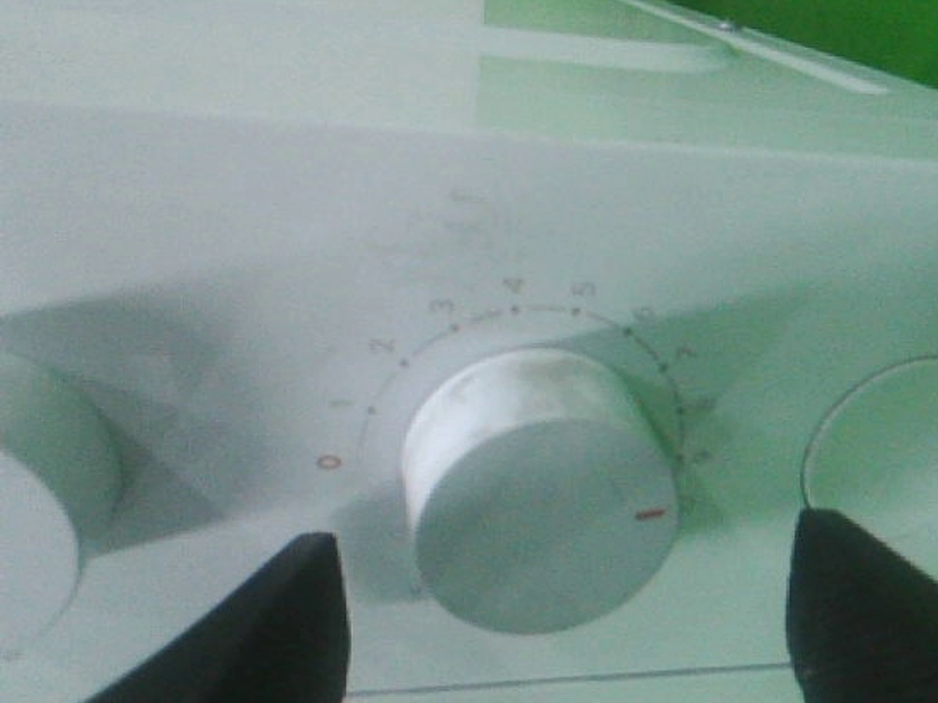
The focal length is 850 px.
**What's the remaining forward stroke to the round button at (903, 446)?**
Roughly 0.7in.

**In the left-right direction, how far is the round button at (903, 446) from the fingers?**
2.2in to the right, roughly.

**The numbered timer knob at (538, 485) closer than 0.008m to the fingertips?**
No

